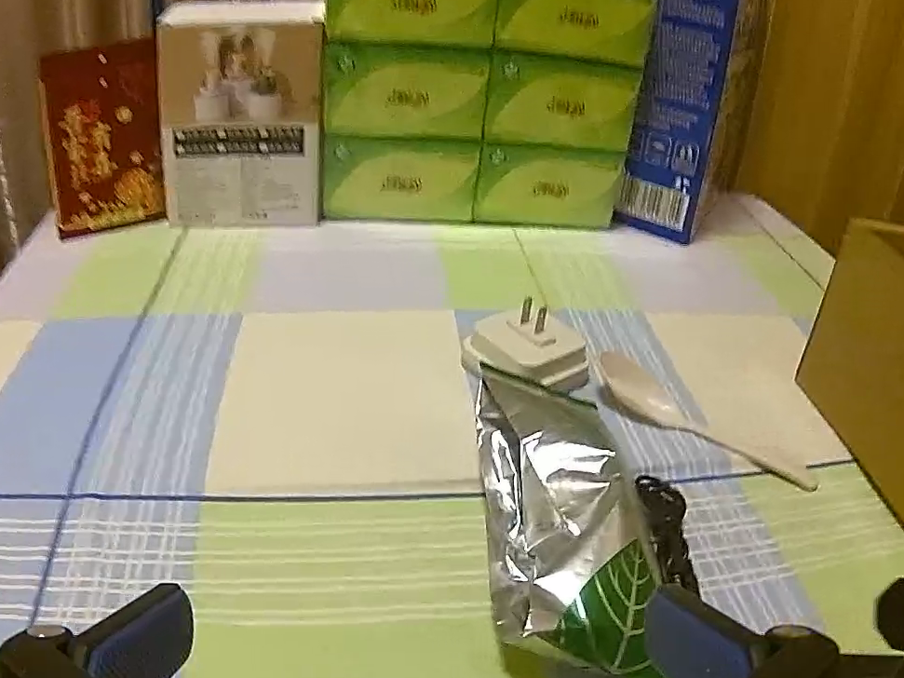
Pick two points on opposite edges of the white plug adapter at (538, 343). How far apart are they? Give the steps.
Real size ≈ 7.3 cm
Endpoints: (477, 323), (590, 361)
Apparent size = √((590 − 477)² + (361 − 323)²) = 119 px
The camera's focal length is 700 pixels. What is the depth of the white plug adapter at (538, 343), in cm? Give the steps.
Distance from the camera = focal length × real size ÷ apparent size = 700 × 7.3 ÷ 119 = 42.9 cm
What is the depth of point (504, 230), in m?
0.60
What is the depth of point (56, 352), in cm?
41.7
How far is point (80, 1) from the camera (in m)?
1.12
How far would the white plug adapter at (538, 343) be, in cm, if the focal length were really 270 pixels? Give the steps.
Distance from the camera = focal length × real size ÷ apparent size = 270 × 7.3 ÷ 119 = 16.6 cm
